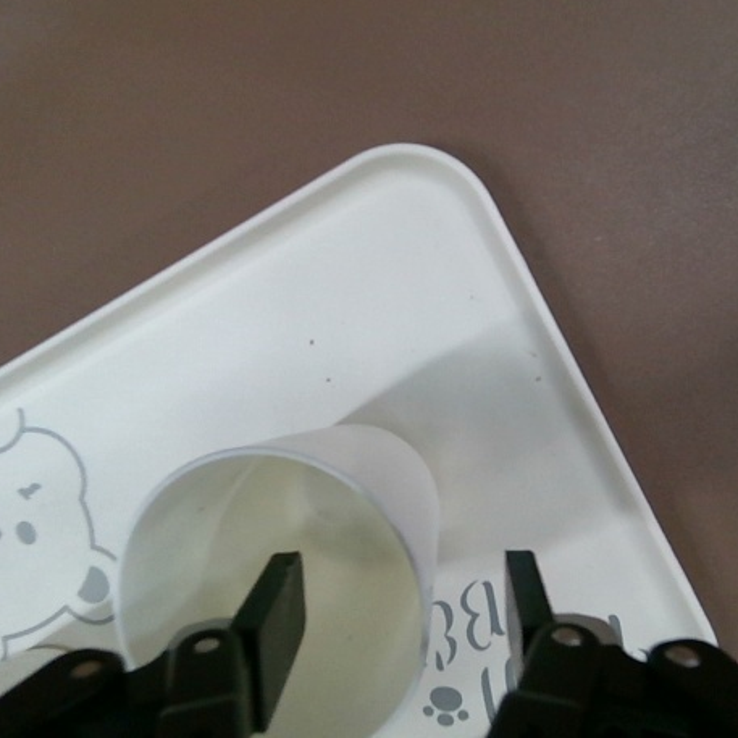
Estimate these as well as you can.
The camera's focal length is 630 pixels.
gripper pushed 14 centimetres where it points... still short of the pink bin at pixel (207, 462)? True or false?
not in the image

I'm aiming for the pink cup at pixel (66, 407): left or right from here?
not visible

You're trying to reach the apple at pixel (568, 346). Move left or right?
not in view

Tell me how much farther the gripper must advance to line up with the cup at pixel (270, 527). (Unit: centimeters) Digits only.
4.8

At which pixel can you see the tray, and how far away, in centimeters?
(325, 318), 22.4 centimetres

